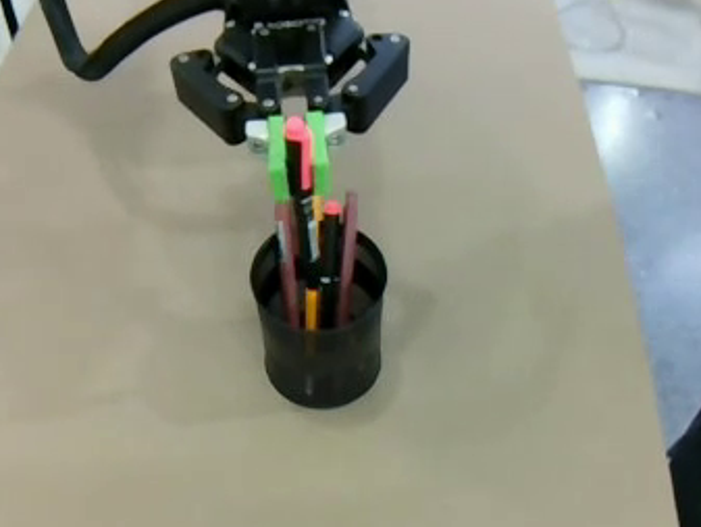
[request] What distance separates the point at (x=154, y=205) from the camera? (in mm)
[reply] 619
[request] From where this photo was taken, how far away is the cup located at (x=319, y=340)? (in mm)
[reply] 447
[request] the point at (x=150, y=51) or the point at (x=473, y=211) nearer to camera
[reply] point at (x=473, y=211)
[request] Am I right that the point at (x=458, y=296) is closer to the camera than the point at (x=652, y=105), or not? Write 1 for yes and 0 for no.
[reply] 1
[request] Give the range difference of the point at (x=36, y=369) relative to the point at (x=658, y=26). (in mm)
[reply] -1956
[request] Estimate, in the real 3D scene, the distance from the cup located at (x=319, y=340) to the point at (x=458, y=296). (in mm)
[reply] 154
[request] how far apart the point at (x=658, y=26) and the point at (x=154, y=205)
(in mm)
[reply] 2386
